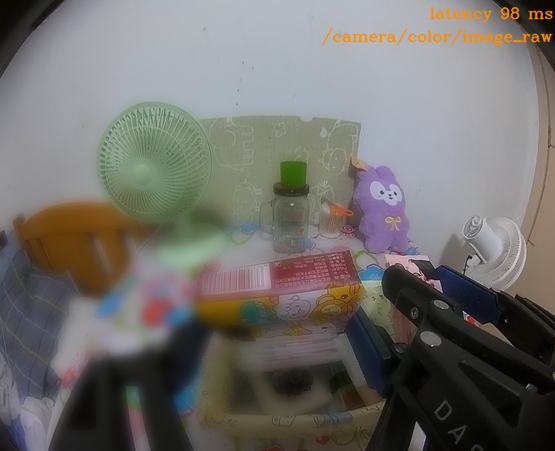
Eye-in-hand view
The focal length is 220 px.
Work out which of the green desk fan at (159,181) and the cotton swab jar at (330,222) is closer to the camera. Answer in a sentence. The green desk fan sits closer.
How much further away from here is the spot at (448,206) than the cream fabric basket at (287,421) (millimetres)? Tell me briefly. Roughly 480 mm.
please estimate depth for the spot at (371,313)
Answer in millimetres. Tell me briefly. 244 mm, roughly.
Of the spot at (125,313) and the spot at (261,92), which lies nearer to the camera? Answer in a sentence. It's the spot at (125,313).
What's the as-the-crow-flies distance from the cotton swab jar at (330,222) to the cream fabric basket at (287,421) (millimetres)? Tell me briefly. ~440 mm
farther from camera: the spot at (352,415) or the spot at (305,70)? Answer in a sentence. I think the spot at (305,70).
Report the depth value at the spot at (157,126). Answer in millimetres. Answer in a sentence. It's 262 mm away.
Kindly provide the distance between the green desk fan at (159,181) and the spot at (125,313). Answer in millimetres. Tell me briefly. Looks like 234 mm.
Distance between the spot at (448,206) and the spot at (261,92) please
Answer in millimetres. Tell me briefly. Approximately 678 mm.
